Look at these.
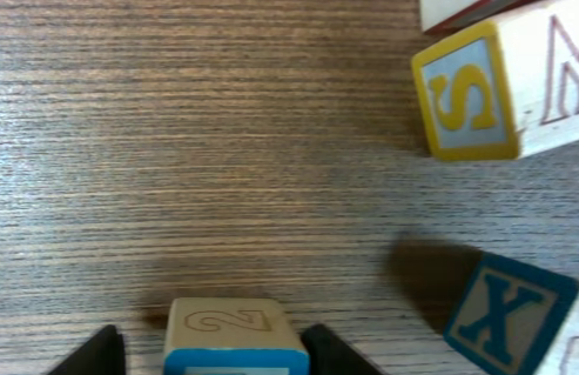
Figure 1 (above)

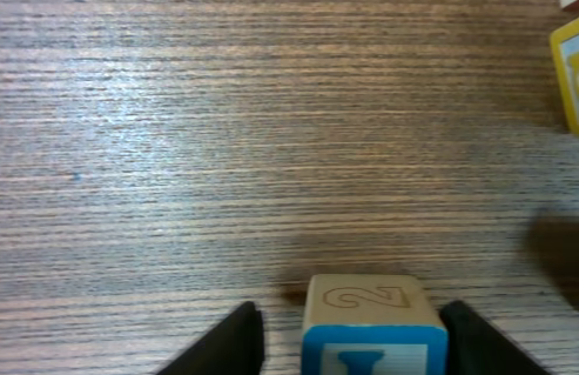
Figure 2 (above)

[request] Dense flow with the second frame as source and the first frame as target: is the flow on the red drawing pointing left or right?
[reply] left
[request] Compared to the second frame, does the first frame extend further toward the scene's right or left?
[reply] right
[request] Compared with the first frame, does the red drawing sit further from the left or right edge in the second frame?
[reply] left
